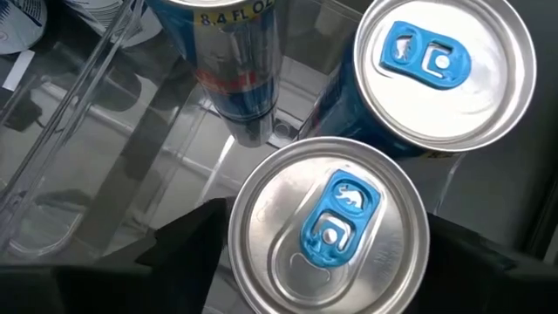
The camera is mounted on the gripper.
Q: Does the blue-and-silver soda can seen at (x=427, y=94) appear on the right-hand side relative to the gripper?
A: yes
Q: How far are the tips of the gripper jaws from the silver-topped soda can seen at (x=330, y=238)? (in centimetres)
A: About 4.0 cm straight-line.
